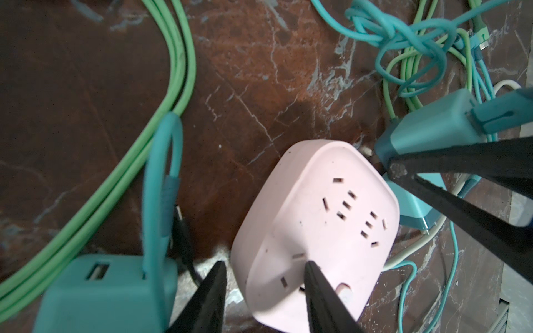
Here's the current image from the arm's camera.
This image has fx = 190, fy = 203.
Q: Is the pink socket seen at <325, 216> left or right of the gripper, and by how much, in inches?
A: Right 1.3in.
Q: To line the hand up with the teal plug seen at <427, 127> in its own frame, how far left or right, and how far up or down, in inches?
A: Right 3.5in and up 2.3in.
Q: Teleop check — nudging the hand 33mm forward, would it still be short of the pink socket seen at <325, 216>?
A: No.
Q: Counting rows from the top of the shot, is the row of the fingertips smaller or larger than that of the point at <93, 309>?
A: Smaller.
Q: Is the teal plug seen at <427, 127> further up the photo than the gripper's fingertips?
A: Yes.
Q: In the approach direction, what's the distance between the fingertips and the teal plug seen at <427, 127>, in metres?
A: About 0.037m.
